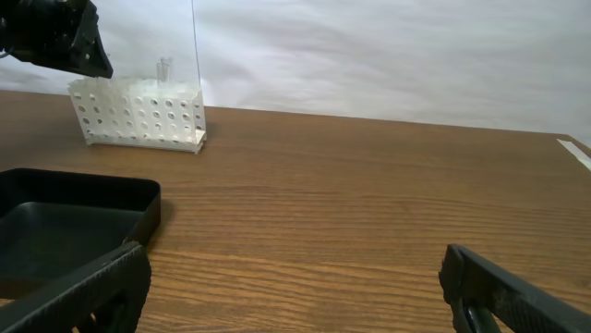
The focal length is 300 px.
Projected onto the approach axis, the distance from the fingertips to the tray at pixel column 66, row 223 comes to 7.2in.
The approach-axis offset between the TCP and the rack at pixel column 138, row 117 is 13.8in.
To grasp the tray at pixel column 66, row 223, the jaws have to slide left.
The sideways correction needed to align the end effector with the rack at pixel column 138, row 117 is 9.3in left.
